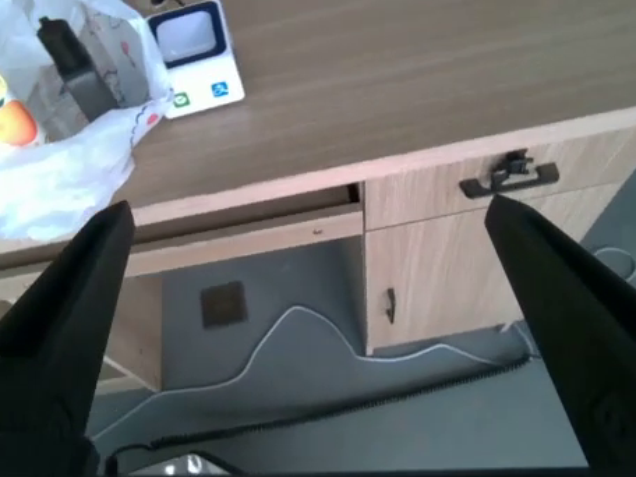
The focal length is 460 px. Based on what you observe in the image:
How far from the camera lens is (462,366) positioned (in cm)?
106.7

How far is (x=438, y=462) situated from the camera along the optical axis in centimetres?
97.3

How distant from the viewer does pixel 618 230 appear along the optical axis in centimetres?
123.7

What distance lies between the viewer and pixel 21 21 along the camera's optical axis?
517 mm

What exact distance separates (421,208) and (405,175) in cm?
7.9

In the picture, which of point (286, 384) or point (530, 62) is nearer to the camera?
point (530, 62)

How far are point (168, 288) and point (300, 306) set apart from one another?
371 millimetres

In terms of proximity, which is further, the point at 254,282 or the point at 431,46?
the point at 254,282

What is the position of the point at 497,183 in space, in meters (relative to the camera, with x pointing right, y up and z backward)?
(0.199, 0.062, -0.529)

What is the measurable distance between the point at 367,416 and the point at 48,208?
828 mm

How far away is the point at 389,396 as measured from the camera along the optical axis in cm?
103.9

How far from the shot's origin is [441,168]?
0.50 m

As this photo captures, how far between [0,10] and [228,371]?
0.84 meters

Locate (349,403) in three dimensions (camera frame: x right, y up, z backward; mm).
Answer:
(68, -372, -1033)

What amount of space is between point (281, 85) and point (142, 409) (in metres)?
0.86

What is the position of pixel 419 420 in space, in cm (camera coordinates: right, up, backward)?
(21.7, -39.6, -101.0)

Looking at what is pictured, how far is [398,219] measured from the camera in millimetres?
571

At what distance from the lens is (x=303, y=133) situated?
0.48 meters

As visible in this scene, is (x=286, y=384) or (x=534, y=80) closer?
(x=534, y=80)

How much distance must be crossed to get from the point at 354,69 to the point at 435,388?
771 mm

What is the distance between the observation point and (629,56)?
1.629 feet
